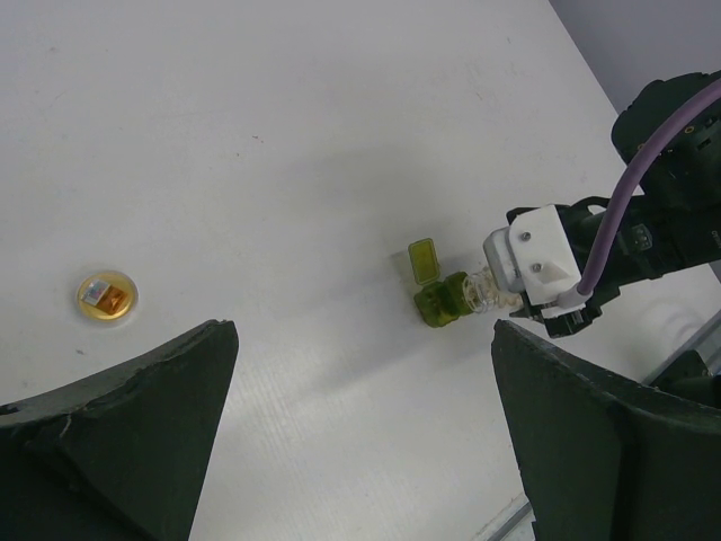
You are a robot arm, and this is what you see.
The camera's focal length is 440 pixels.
(1) How far back from the lens is the surface at (231, 458), in inches? Leave out the unit.
Solution: 12.6
(2) distance from the surface at (417, 276) to the surface at (278, 158), in inches? Leave out the unit.
Solution: 6.8
(3) For this image, determine the depth of the surface at (417, 276). (in inches) Leave out the unit.
Solution: 16.3
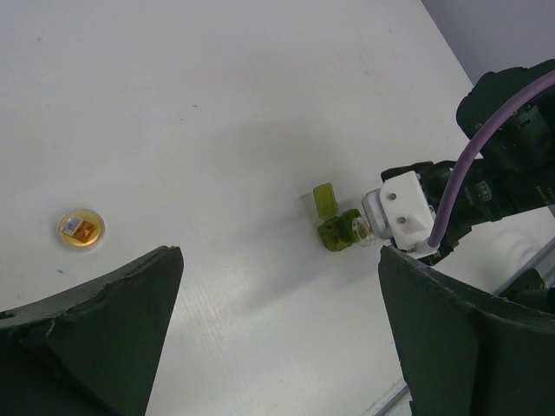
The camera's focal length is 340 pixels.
(4) How far back from the lens is the surface at (75, 34), in inches? Leave out the unit.
Solution: 15.2
(5) distance from the surface at (179, 349) to the surface at (150, 311), in inches? Leave out the unit.
Solution: 9.2
(6) For this image, determine the depth of the surface at (330, 95). (in inches) Leave out the unit.
Solution: 20.6
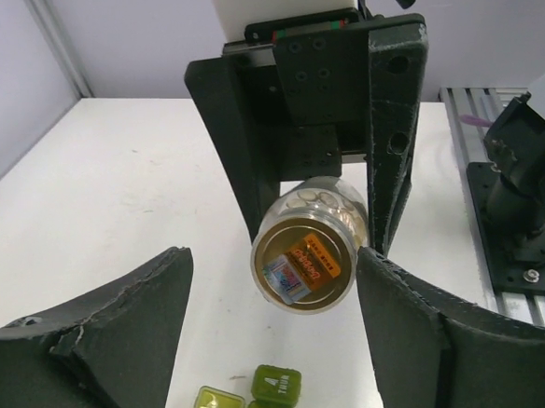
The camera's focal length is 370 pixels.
(7) How far back from the lens is the surface at (270, 233), in inches? Leave out the unit.
Solution: 5.3
(8) distance from the surface at (125, 43) to the surface at (92, 352), in inches? Leave out the unit.
Solution: 29.1
(9) For this image, determine the depth of the surface at (112, 100). (in inches) Leave out the unit.
Solution: 28.9
